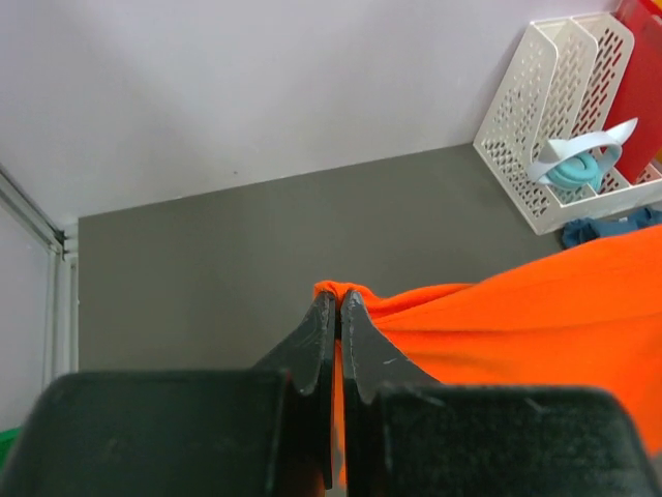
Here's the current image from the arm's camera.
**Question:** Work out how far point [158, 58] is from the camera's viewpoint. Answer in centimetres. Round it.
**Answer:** Along the camera's viewing axis, point [158, 58] is 53 cm out.

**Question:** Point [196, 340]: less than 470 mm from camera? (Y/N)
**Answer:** N

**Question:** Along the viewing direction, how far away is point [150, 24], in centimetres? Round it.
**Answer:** Point [150, 24] appears at a camera distance of 50 cm.

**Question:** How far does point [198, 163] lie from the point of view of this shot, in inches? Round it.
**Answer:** Along the camera's viewing axis, point [198, 163] is 28 in out.

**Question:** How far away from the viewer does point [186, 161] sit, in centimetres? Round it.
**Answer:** Looking through the camera, point [186, 161] is about 69 cm away.

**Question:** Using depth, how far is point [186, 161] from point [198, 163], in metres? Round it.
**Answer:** In the real scene, point [186, 161] and point [198, 163] are separated by 0.02 m, point to point.

